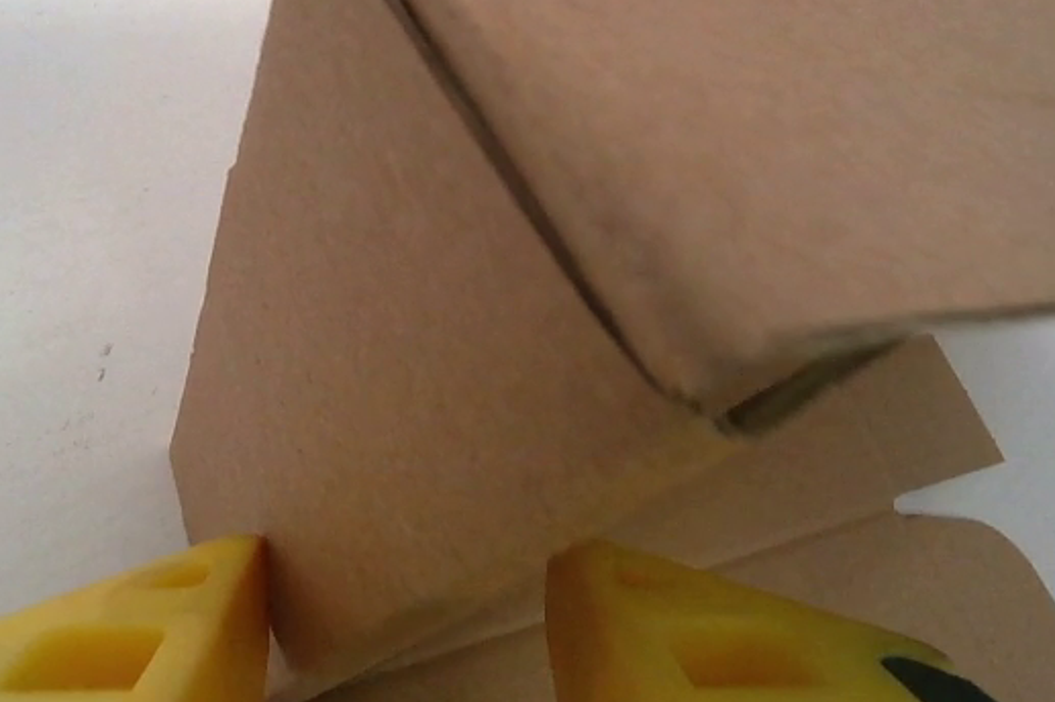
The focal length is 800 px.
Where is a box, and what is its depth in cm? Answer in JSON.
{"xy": [609, 207], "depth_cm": 4.8}
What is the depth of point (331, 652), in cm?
8.4
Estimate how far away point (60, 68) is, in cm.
15.6
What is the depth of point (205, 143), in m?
0.158
